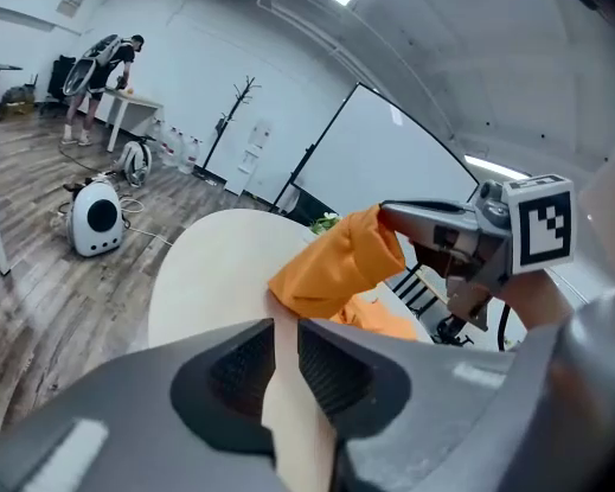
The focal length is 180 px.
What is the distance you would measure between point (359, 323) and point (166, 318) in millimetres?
366

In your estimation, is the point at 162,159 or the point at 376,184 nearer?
the point at 376,184

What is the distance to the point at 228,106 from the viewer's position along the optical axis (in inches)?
80.78

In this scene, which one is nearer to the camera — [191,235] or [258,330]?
[258,330]

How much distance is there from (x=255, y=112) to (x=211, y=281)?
2.930 metres

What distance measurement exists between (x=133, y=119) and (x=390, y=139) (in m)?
3.588

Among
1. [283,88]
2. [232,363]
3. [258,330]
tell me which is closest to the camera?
[232,363]

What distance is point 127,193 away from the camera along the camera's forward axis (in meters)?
1.093

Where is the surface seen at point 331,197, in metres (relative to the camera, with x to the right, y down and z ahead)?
(0.174, -0.347, 1.261)

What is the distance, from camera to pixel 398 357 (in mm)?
60

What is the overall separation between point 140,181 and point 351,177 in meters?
1.953

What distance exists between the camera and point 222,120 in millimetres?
2097

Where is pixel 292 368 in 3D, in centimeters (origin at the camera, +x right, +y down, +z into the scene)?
(-1.8, 17.5, 23.1)

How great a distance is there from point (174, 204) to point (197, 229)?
5.322ft

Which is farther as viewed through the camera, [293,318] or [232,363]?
[293,318]

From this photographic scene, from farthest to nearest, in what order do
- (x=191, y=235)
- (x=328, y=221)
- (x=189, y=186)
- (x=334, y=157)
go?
(x=189, y=186)
(x=334, y=157)
(x=328, y=221)
(x=191, y=235)

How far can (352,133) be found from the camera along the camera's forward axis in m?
1.090

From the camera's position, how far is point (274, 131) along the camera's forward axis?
8.039ft

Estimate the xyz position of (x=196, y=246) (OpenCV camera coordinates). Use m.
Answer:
(-0.208, 0.003, 0.298)

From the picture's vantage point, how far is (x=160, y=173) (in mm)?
1705

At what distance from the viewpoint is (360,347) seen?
2.67 inches

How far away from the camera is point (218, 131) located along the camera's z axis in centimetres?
216.0

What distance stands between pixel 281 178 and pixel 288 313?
289.0 centimetres
